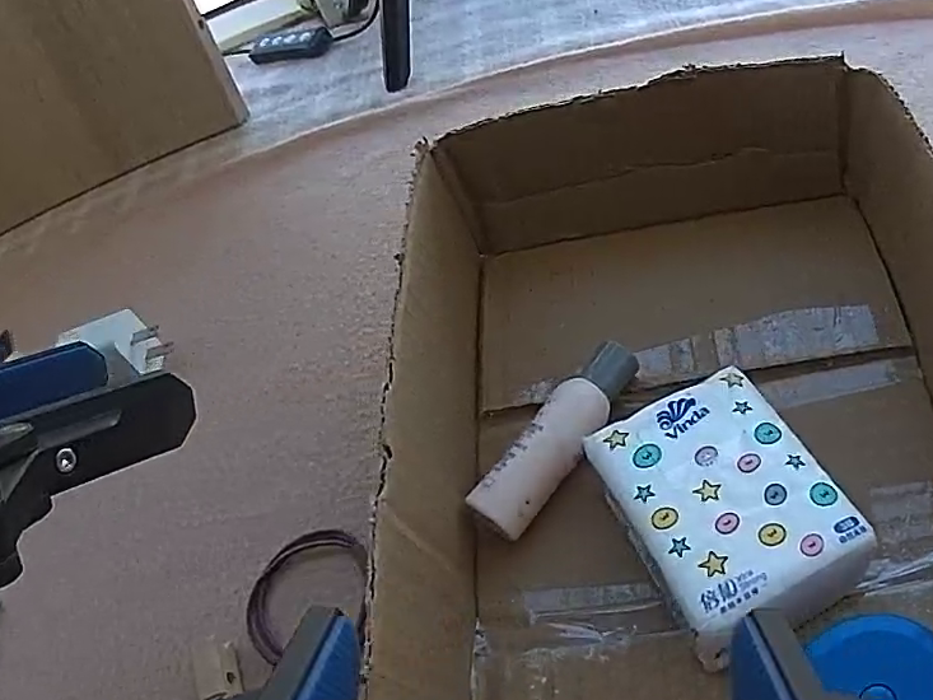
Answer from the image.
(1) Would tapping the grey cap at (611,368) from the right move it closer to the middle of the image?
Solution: Yes
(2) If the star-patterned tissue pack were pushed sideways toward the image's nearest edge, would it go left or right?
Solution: Right
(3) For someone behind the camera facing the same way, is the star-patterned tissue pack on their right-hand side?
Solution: Yes
